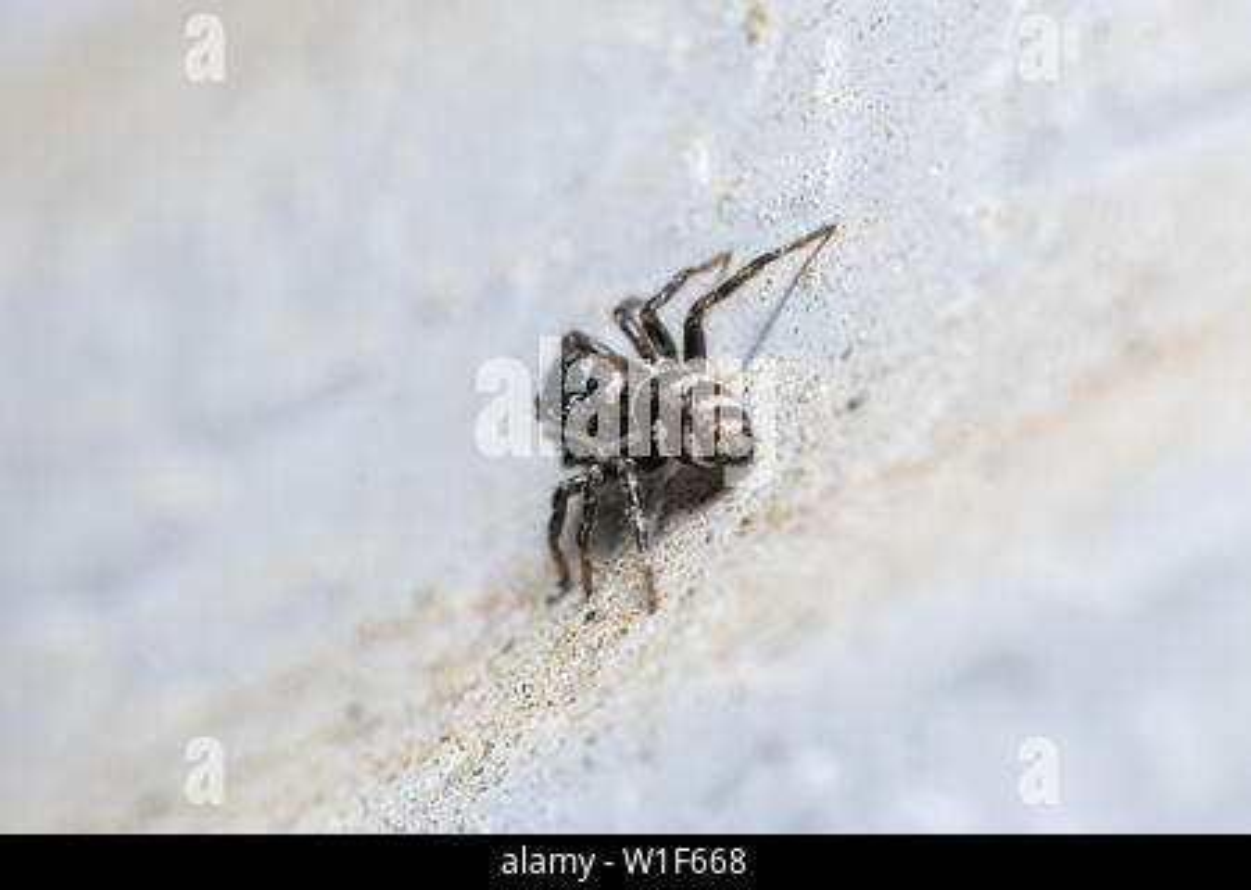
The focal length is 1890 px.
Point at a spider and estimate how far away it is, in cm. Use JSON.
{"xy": [646, 407], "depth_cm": 4.4}
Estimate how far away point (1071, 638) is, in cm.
3.0
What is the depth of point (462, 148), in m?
0.05
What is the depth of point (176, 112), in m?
0.06
